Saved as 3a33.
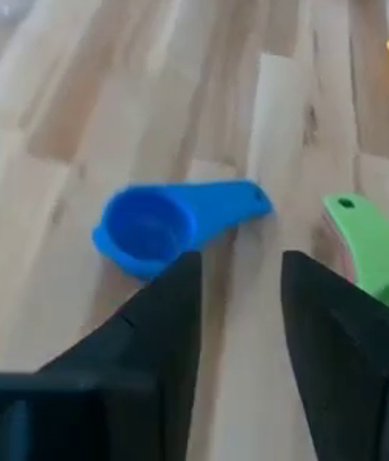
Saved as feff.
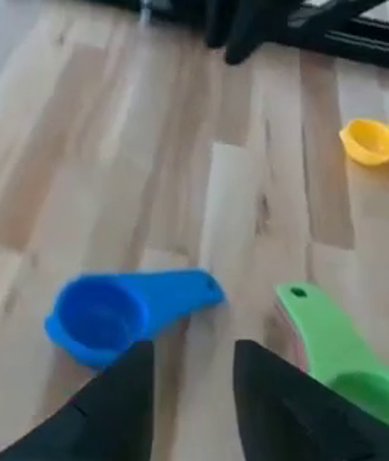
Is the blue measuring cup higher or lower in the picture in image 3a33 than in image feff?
higher
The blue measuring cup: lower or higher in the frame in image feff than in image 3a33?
lower
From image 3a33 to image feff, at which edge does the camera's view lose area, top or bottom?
bottom
